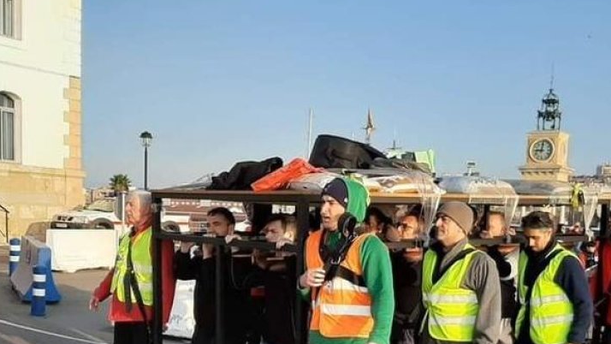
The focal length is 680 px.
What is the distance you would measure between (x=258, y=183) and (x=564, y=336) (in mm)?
2400

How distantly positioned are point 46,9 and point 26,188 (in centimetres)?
677

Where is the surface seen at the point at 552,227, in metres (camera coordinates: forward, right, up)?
(5.05, 1.80, -0.41)

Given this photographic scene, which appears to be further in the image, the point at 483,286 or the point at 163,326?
the point at 163,326

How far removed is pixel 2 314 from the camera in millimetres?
10480

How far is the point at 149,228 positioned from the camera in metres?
5.47

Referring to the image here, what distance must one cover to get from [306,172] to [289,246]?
0.62 m

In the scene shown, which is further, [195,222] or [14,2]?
[14,2]

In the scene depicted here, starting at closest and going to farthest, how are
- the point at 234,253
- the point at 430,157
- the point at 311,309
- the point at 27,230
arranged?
the point at 311,309
the point at 234,253
the point at 430,157
the point at 27,230

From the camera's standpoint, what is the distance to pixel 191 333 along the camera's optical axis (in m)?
9.34

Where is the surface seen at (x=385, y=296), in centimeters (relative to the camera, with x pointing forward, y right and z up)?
(380, 45, -70)

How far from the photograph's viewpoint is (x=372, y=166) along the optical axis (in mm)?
5537

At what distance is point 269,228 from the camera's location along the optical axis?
499 cm

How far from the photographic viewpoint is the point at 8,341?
864cm

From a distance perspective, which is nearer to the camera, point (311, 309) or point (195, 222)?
point (311, 309)

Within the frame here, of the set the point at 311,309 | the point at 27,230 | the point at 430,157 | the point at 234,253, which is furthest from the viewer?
the point at 27,230

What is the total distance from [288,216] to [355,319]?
5.36 feet

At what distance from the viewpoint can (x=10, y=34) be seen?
24682 mm

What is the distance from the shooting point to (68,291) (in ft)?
43.5

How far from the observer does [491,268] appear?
4317 millimetres

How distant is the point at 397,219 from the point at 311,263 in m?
1.61

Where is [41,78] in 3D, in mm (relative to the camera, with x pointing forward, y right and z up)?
(25430, -9922, 3509)

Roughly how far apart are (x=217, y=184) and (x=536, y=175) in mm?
47019
